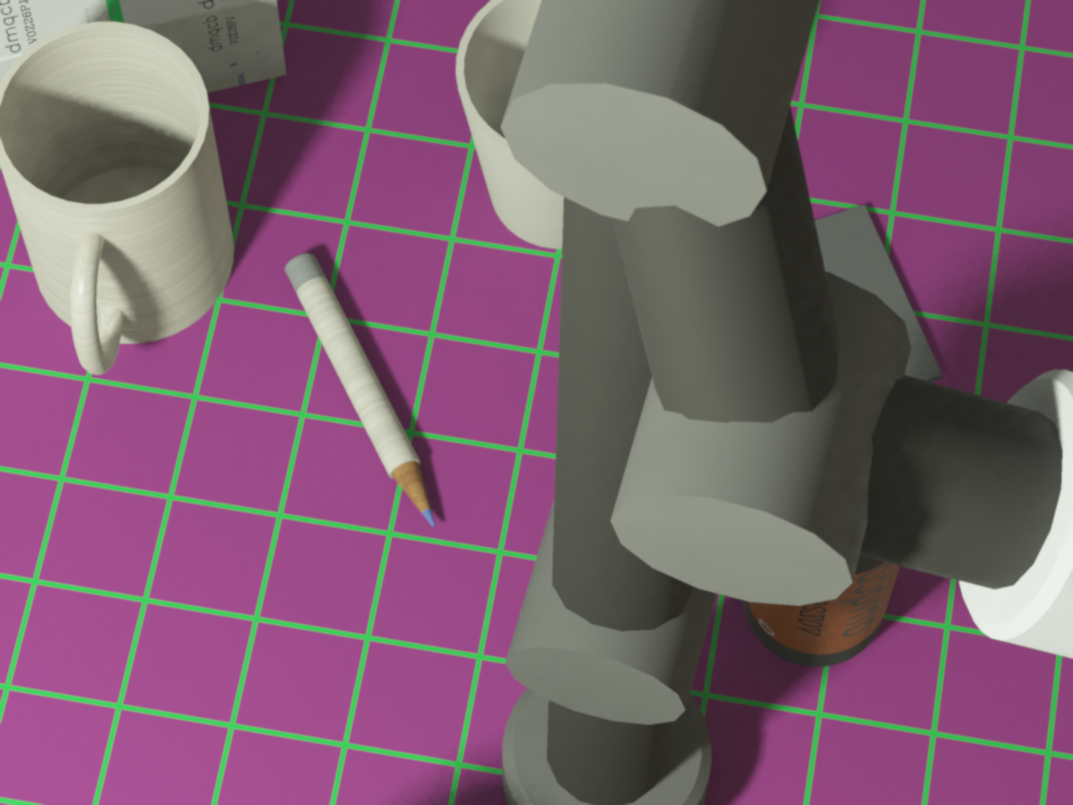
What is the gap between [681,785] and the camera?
3.724ft

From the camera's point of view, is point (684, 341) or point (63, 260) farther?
point (63, 260)

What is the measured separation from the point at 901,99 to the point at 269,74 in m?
0.266

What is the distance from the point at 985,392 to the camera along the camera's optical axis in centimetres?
124.0

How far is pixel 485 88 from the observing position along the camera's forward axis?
4.035 ft

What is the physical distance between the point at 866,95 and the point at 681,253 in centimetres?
62.4

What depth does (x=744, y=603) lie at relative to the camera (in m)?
1.199

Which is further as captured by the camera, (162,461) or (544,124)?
(162,461)

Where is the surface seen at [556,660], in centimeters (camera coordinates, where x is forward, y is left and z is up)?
(97.1, -0.6, -8.1)

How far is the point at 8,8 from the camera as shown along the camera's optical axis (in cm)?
123.9

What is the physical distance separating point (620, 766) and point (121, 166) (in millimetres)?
355

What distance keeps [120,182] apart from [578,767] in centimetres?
33.9

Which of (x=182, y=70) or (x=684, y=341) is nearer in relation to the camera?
(x=684, y=341)

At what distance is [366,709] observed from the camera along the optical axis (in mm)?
1183

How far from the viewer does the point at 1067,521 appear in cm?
74.0

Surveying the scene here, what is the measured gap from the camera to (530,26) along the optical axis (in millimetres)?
1225

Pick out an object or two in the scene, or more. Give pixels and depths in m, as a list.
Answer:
- mug (111, 148): 1.259 m

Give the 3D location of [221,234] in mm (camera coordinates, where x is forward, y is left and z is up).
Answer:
(1225, 125, 67)
